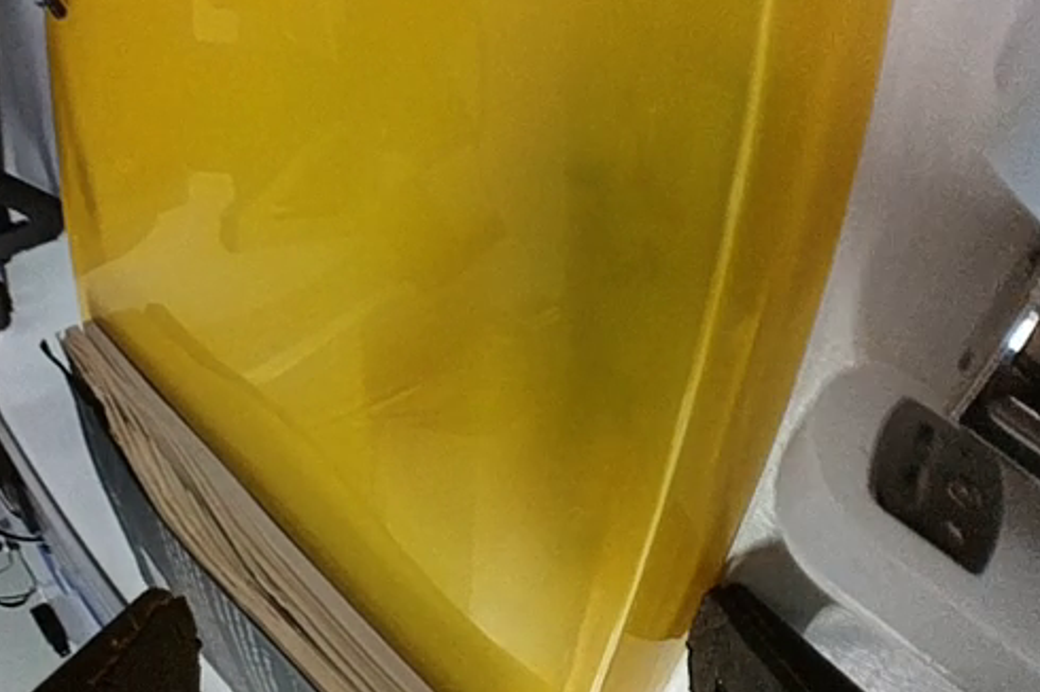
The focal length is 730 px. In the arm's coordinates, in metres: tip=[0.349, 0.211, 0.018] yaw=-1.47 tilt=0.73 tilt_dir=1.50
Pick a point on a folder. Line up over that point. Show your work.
Folder: at (425, 217)
Going straight down, the gripper lands at: (523, 578)
Gap right in the image ≈ -0.019 m
Gap up in the image ≈ 0.052 m
Image right, in the arm's axes = (cos(yaw), sin(yaw)) = (cos(-1.47), sin(-1.47)) = (0.101, -0.995)
Image up, in the arm's axes = (-sin(yaw), cos(yaw)) = (0.995, 0.101)
Move = gap right × image right + gap up × image up = -0.019 × (0.101, -0.995) + 0.052 × (0.995, 0.101) = (0.050, 0.024) m
Goal = tip + move = (0.349, 0.211) + (0.050, 0.024) = (0.399, 0.235) m
Length of the move = √(0.050² + 0.024²) = 0.055 m
Lined up before moving (within 0.02 m)? 0.055 ≥ 0.02, so no
